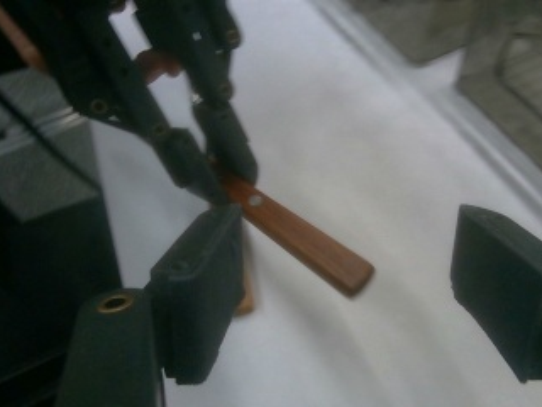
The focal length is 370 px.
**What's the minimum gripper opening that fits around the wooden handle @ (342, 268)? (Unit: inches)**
I'd put it at 0.5 inches.

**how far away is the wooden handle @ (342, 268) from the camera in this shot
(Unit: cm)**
About 14.6 centimeters.

